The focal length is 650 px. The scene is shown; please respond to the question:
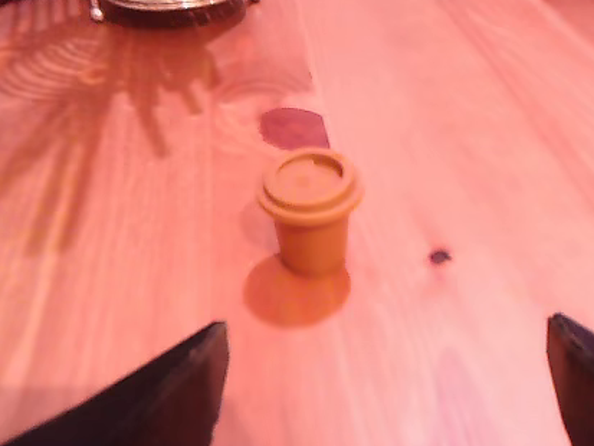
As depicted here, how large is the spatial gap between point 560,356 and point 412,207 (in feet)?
0.355

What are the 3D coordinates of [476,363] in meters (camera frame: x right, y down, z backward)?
(0.047, 0.037, -0.170)

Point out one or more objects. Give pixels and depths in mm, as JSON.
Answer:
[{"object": "coffee capsule", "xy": [312, 210], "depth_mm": 175}]

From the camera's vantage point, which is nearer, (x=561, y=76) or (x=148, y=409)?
(x=148, y=409)

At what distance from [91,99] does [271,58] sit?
0.271 ft

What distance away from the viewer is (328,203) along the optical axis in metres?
0.175

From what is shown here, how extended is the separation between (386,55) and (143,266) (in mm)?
164

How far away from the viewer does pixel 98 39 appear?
332mm

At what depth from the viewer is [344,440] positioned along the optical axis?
15.6cm

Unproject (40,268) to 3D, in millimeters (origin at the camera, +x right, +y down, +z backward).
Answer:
(-78, 14, -209)

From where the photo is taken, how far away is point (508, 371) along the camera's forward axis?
0.547 ft

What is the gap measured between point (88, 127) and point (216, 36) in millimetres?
93

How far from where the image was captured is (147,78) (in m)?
0.300

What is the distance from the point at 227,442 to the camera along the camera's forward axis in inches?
6.25

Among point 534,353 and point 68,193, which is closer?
point 534,353

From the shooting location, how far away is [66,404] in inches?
6.71

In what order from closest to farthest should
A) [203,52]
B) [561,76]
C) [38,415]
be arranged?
[38,415], [561,76], [203,52]

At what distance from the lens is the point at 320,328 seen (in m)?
0.182
